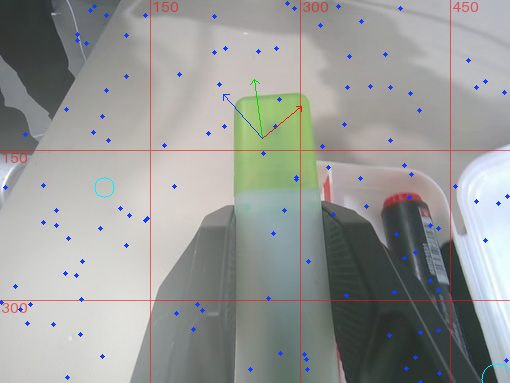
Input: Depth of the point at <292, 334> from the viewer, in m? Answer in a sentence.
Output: The distance from the camera to the point at <292, 334> is 0.076m.
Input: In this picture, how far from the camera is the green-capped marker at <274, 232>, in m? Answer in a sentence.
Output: The distance between the lens and the green-capped marker at <274, 232> is 0.084m.
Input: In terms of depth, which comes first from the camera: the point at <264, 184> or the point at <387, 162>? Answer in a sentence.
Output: Comparing the point at <264, 184> with the point at <387, 162>, the nearer to the camera is the point at <264, 184>.
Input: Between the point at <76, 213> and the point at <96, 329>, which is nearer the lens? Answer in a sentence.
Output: In the depth comparison of the point at <96, 329> and the point at <76, 213>, the closer one is the point at <96, 329>.
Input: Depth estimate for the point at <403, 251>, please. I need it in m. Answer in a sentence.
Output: Relative to the camera, the point at <403, 251> sits at a depth of 0.130m.
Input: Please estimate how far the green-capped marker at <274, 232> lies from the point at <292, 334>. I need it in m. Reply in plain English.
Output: Straight-line distance, the green-capped marker at <274, 232> to the point at <292, 334>: 0.025m.
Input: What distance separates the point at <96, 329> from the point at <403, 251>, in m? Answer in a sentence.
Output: As the crow flies, the point at <96, 329> to the point at <403, 251> is 0.126m.
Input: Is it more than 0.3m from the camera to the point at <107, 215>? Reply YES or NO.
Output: NO
